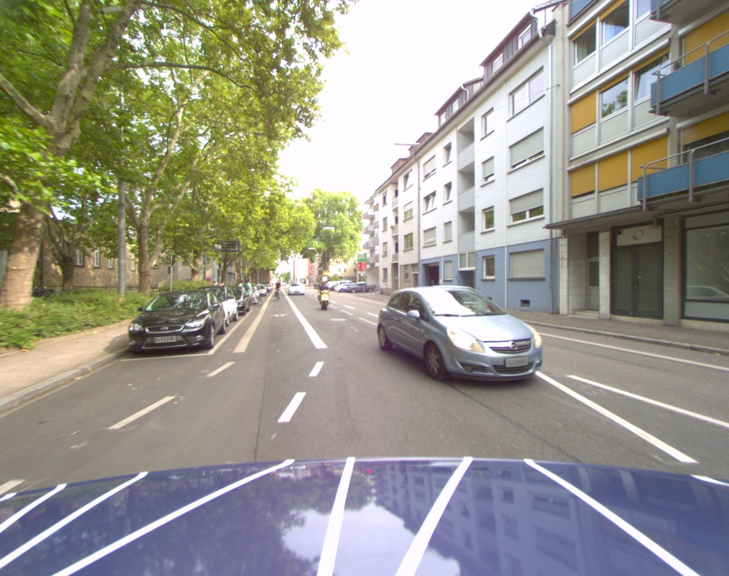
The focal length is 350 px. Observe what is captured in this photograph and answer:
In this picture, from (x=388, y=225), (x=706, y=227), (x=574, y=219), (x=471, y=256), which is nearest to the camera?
(x=706, y=227)

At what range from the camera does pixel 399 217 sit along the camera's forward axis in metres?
34.7

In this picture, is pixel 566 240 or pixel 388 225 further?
pixel 388 225

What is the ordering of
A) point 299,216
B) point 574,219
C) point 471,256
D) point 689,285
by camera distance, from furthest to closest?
point 299,216
point 471,256
point 574,219
point 689,285

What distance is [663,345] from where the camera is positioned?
9.16 metres

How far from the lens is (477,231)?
21144 millimetres

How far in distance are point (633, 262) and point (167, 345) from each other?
566 inches

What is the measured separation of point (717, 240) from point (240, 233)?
36.5 metres

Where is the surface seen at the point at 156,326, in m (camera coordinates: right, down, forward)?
(-4.68, 0.87, 7.57)

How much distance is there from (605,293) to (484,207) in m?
9.04

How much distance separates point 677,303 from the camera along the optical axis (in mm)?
10835

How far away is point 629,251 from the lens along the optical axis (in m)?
12.3

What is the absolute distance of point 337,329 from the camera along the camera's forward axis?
12140 mm

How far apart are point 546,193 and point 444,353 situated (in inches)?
523

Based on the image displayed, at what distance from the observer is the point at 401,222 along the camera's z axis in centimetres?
3403

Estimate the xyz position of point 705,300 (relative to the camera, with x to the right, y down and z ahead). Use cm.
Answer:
(1034, 38, 1096)

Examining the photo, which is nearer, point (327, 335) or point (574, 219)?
point (327, 335)

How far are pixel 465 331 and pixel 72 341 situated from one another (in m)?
10.2

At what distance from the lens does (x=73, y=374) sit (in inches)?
248

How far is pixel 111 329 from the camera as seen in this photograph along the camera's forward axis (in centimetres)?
1136

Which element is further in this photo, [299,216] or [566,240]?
[299,216]

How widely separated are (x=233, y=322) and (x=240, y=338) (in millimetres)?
3976

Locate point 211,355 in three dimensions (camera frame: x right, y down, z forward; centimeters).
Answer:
(-368, 162, 814)
